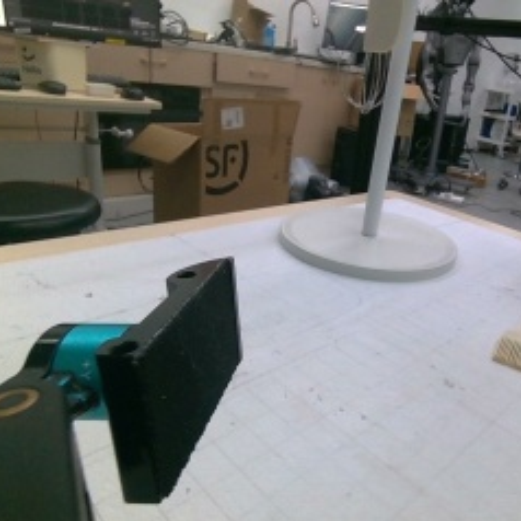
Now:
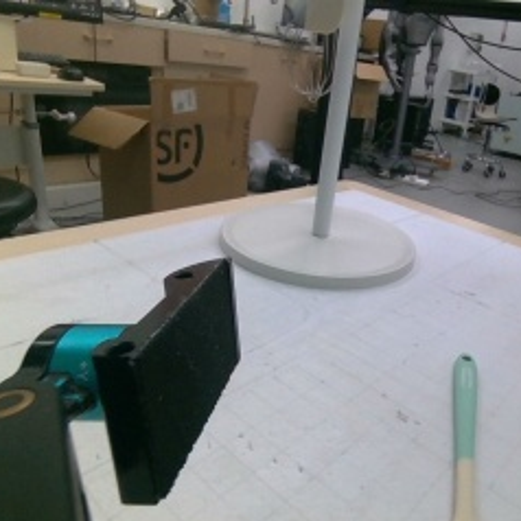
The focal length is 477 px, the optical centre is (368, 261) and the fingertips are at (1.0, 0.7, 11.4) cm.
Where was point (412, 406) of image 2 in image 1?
[458, 376]
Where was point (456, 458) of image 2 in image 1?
[498, 418]
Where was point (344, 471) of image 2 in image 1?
[401, 421]
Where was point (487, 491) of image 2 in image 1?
out of view
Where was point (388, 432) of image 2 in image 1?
[437, 394]
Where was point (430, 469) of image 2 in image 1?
[475, 424]
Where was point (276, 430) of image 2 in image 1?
[341, 387]
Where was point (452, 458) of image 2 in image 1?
[494, 418]
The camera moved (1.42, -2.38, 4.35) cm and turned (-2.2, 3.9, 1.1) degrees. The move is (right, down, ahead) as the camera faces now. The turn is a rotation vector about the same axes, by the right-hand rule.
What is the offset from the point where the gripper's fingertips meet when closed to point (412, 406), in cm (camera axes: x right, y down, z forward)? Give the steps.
Match in image 1: (458, 376)
Lens distortion: small
With the camera's turn undone = (458, 376) rotated by (2.2, -3.9, -1.1) degrees = (426, 354)
Shift in y = 354 - 406 = -52 px
Pixels from centre = 354 - 261 = 93 px
Depth = (focal length * move down - pixels from centre * move ahead) / shift = (477 * (-2.38) - 93 * 4.35) / (-52) = (-1135.26 - 404.55) / (-52) = -1539.81 / (-52) = 29.6 cm
Right of the camera = (x - centre x) * depth / focal length = (412 - 368) * 29.6 / 477 = 2.7 cm
Down from the camera = (y - centre y) * depth / focal length = (406 - 261) * 29.6 / 477 = 9.0 cm
Offset = (right, down, depth) - fingertips = (2.7, 9.0, 29.6) - (1.0, 0.7, 11.4) = (1.7, 8.3, 18.2) cm
Between the fingers? no
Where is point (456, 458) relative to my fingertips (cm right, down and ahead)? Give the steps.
Match in image 1: (498, 418)
Lens distortion: small
With the camera's turn undone = (498, 418) rotated by (2.2, -3.9, -1.1) degrees = (465, 393)
Shift in y = 393 - 458 = -65 px
Pixels from centre = 393 - 261 = 132 px
Depth = (focal length * move down - pixels from centre * move ahead) / shift = (477 * (-2.38) - 132 * 4.35) / (-65) = (-1135.26 - 574.2) / (-65) = -1709.46 / (-65) = 26.3 cm
Right of the camera = (x - centre x) * depth / focal length = (456 - 368) * 26.3 / 477 = 4.9 cm
Down from the camera = (y - centre y) * depth / focal length = (458 - 261) * 26.3 / 477 = 10.9 cm
Offset = (right, down, depth) - fingertips = (4.9, 10.9, 26.3) - (1.0, 0.7, 11.4) = (3.9, 10.2, 14.9) cm
Between the fingers? no
